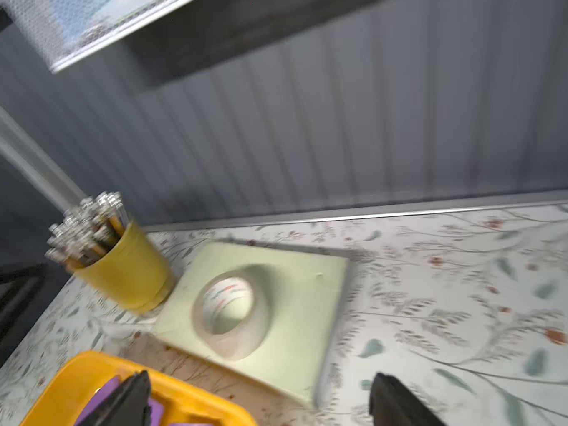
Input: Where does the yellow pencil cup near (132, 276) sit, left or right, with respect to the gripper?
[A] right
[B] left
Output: B
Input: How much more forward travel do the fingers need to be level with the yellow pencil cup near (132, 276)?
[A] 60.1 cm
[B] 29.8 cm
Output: B
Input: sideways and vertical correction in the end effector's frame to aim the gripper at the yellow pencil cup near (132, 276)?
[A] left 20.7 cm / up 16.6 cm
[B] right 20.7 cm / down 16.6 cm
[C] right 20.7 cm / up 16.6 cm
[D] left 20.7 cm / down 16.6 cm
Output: D
